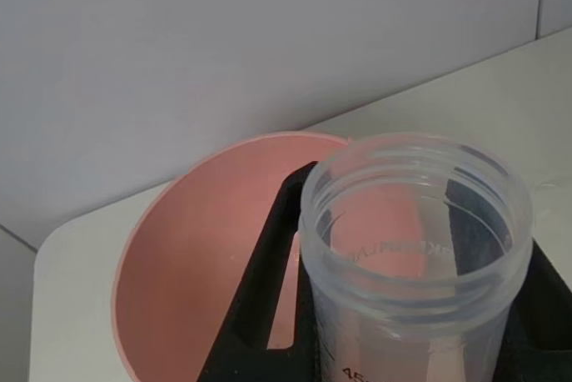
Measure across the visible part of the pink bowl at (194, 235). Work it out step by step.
Physical size ≈ 13.4 cm
Edge pixels: (127, 370), (272, 134)
Apparent size = √((272 − 127)² + (370 − 134)²) = 277 px
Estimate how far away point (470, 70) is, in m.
0.377
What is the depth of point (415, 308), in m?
0.073
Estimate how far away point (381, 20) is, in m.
0.330
